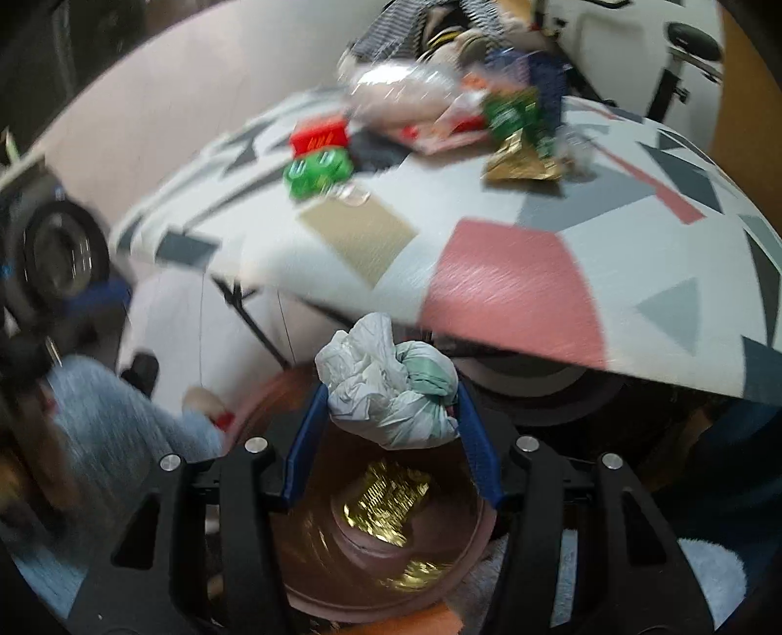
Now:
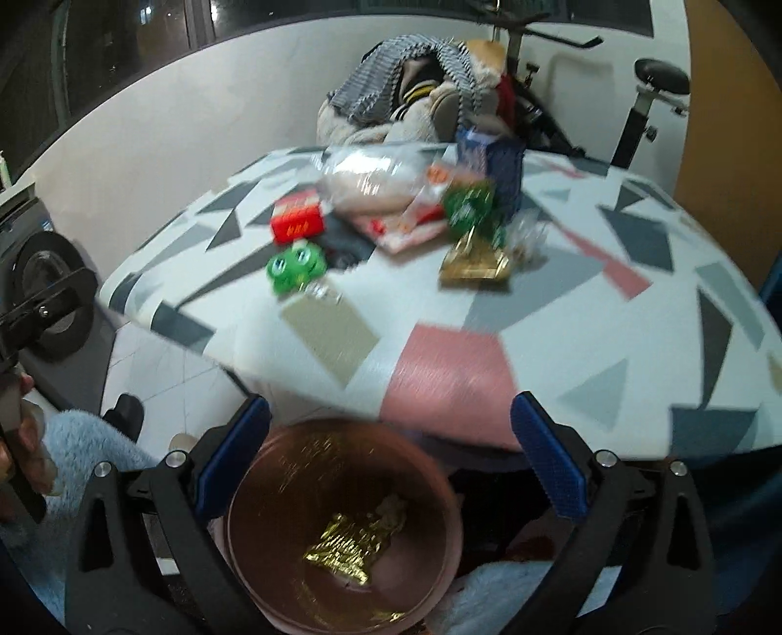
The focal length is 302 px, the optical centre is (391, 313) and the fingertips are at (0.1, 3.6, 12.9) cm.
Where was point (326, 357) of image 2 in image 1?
[351, 256]
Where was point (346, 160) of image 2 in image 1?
[373, 71]
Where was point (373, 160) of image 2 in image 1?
[404, 70]
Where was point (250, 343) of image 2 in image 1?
[261, 250]
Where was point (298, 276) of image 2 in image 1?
[319, 178]
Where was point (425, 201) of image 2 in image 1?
[463, 107]
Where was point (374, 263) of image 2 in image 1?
[406, 167]
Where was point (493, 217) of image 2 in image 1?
[538, 128]
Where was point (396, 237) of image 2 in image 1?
[431, 141]
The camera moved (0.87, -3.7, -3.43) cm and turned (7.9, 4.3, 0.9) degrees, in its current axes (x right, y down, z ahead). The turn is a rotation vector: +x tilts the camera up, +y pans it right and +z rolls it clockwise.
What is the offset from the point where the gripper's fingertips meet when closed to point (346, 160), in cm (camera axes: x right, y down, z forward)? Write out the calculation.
In image 1: (373, 71)
Lens distortion: too large to triangulate
Depth by eye ≈ 26.5 cm
Right of the camera ≈ -4.4 cm
Down from the camera ≈ -14.8 cm
From the fingertips = (right, down, depth) - fingertips = (-4.4, -14.8, 26.5) - (0.1, 3.6, 12.9) = (-4.5, -18.4, 13.6) cm
Between the fingers? no
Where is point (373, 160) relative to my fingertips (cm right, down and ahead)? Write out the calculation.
In image 1: (404, 70)
Lens distortion: too large to triangulate
Depth by eye ≈ 26.3 cm
Right of the camera ≈ -1.7 cm
Down from the camera ≈ -14.6 cm
From the fingertips = (right, down, depth) - fingertips = (-1.7, -14.6, 26.3) - (0.1, 3.6, 12.9) = (-1.8, -18.2, 13.4) cm
Between the fingers? no
